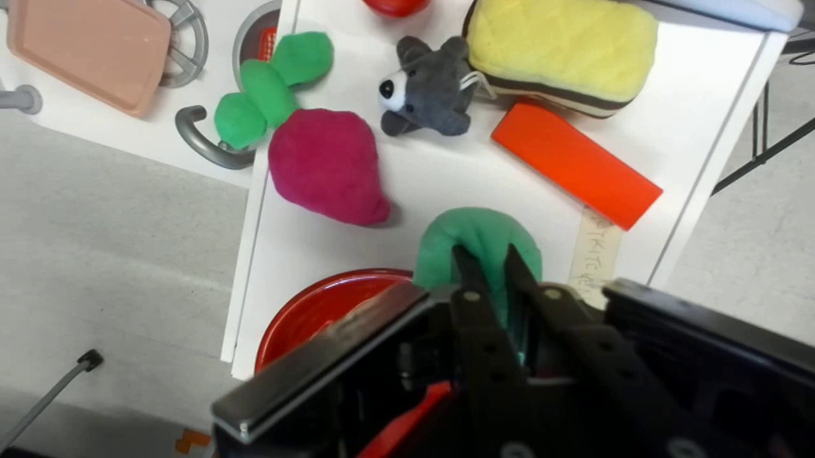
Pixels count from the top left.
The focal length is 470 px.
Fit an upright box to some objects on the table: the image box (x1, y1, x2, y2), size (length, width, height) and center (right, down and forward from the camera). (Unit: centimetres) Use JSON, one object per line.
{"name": "gray plush mouse", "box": [378, 36, 476, 136], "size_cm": [4.9, 4.3, 5.3], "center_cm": [1.2, -7.1, 23.9]}

